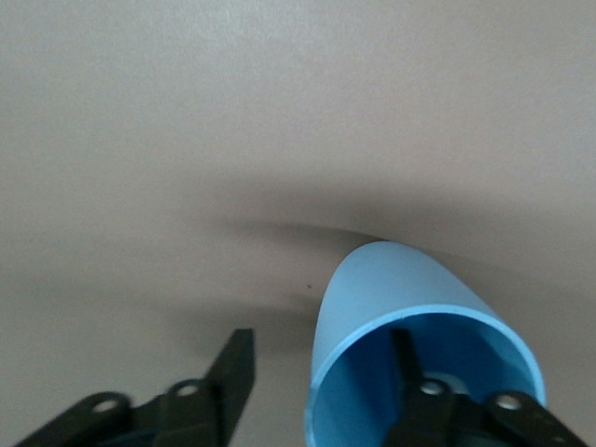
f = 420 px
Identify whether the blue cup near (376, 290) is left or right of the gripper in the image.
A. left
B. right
B
